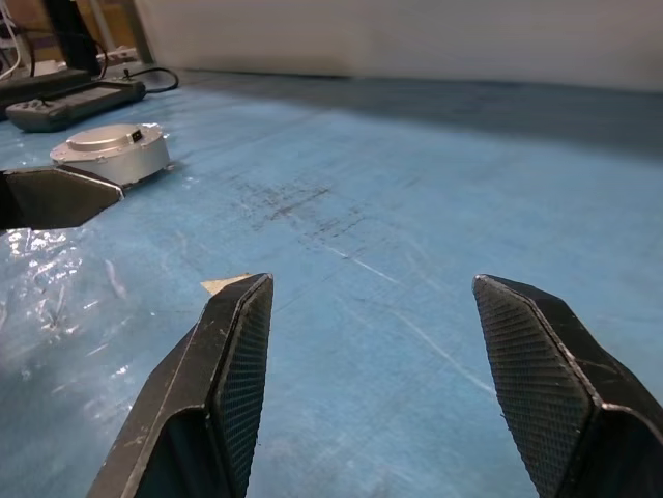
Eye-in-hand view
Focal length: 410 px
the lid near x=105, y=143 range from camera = 0.329 m.
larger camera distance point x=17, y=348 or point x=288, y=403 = Point x=17, y=348.
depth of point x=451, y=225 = 0.238 m.
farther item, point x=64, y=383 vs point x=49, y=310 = Point x=49, y=310.
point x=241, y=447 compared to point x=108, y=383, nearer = Point x=241, y=447.
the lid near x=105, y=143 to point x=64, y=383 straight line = 0.223 m.
